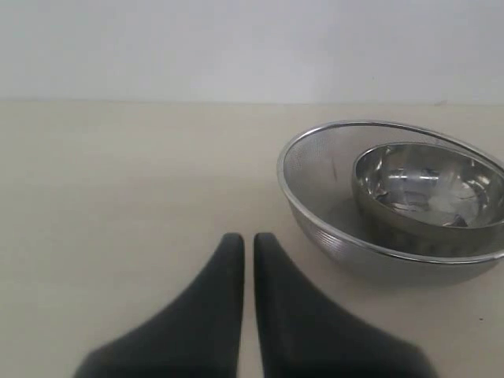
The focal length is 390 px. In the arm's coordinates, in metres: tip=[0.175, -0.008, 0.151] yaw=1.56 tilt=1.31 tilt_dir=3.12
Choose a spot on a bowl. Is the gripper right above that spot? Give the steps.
Bowl: at (429, 200)
Where the gripper would land: below the picture
Gap right in the picture ≈ 0.166 m
Gap up in the picture ≈ 0.192 m
Picture right, in the arm's axes = (cos(yaw), sin(yaw)) = (cos(1.56), sin(1.56)) = (0.011, 1.000)
Picture up, in the arm's axes = (-sin(yaw), cos(yaw)) = (-1.000, 0.011)
Move = gap right * picture right + gap up * picture up = 0.166 * (0.011, 1.000) + 0.192 * (-1.000, 0.011) = (-0.190, 0.168) m
New position = tip + move = (0.175, -0.008) + (-0.190, 0.168) = (-0.015, 0.160) m
Distance to move = sqrt((-0.190)^2 + 0.168^2) = 0.254 m
Lined up (within 0.02 m)? 0.254 >= 0.02, so no
